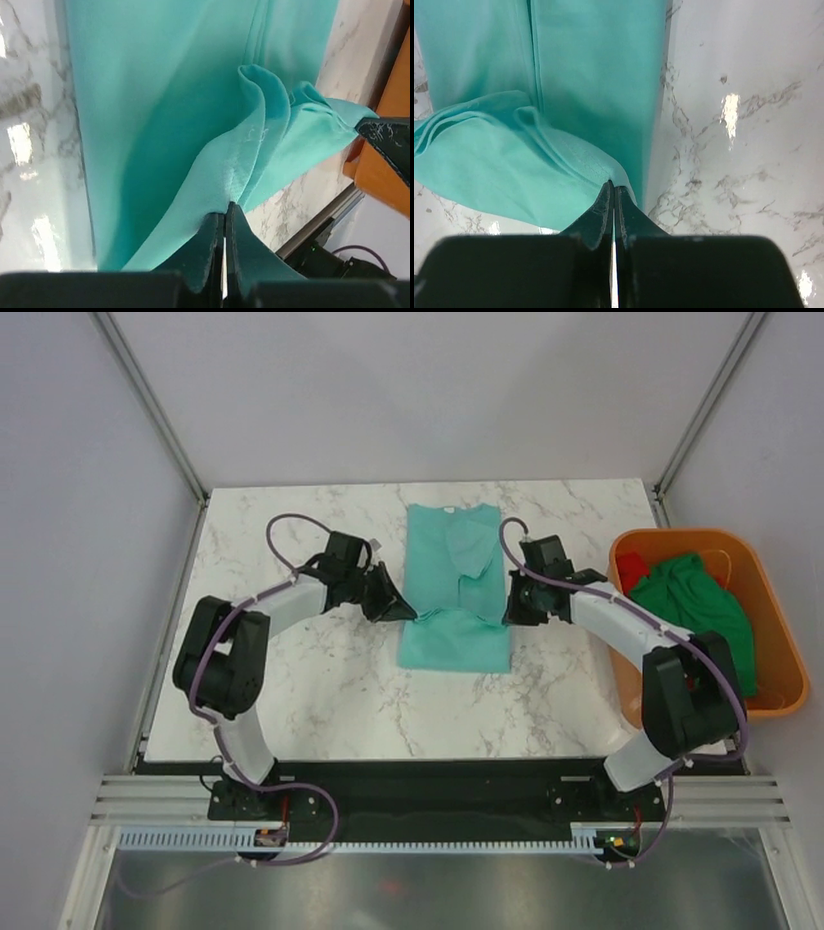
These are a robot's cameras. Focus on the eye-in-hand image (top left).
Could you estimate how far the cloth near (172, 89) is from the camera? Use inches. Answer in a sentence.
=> From where the picture was taken, the cloth near (172, 89) is about 8 inches away.
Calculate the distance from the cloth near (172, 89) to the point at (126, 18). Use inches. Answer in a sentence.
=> In the real scene, the cloth near (172, 89) and the point at (126, 18) are separated by 2 inches, point to point.
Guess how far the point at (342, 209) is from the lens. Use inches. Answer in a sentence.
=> In camera coordinates, the point at (342, 209) has a depth of 26 inches.
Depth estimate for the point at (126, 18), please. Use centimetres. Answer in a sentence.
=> The point at (126, 18) has a depth from the camera of 15 centimetres.
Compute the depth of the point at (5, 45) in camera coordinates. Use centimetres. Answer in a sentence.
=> The point at (5, 45) has a depth from the camera of 13 centimetres.
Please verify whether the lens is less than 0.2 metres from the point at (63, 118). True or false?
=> True.
